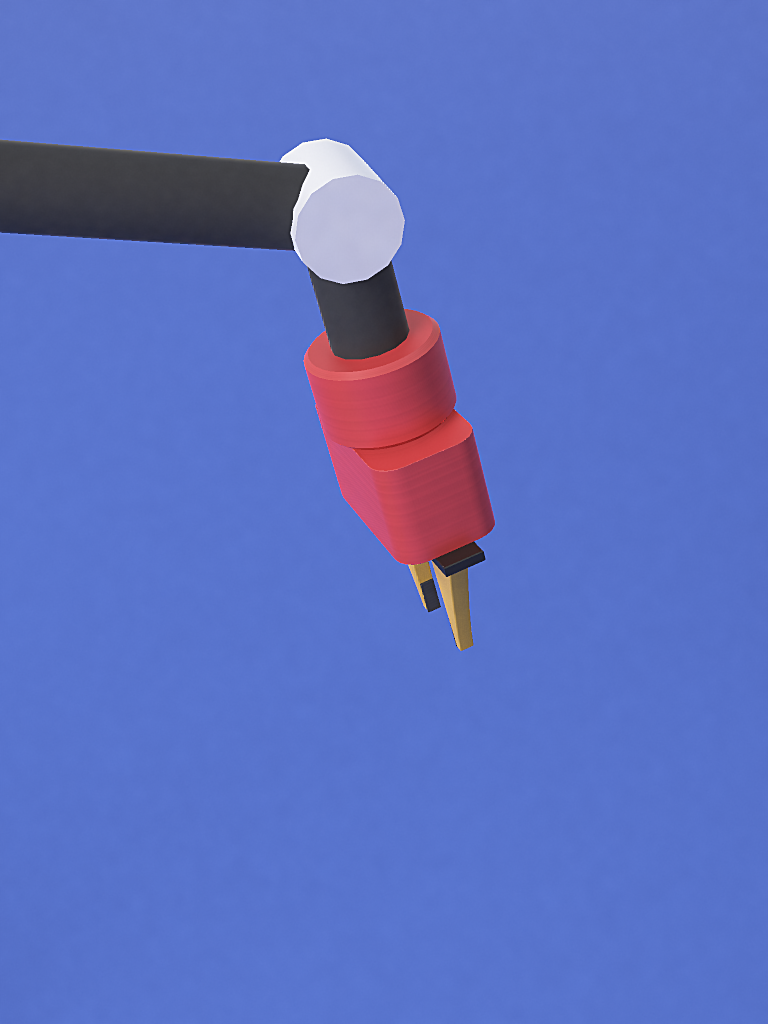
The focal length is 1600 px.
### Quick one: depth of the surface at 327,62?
312.0 cm

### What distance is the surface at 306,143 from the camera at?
76.6 cm

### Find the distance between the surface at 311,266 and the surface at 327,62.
250.2 cm

